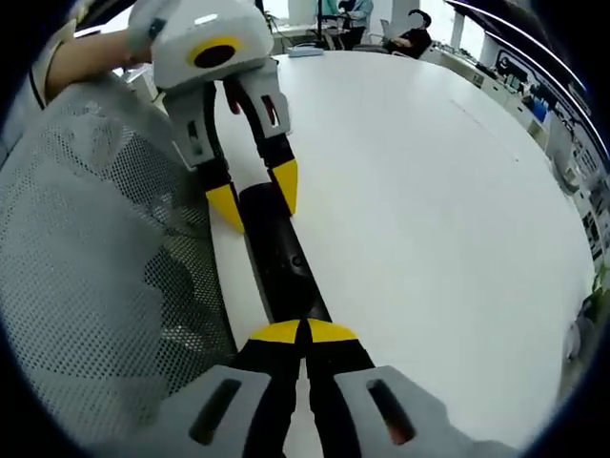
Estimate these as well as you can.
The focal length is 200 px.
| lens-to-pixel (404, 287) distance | 15.0 cm |
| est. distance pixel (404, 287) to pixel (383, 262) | 2.9 cm |
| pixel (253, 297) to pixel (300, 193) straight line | 10.9 cm |
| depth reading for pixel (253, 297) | 15.4 cm |
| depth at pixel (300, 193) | 20.0 cm |
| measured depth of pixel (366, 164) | 21.5 cm |
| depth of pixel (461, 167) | 21.3 cm |
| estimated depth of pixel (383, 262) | 16.2 cm |
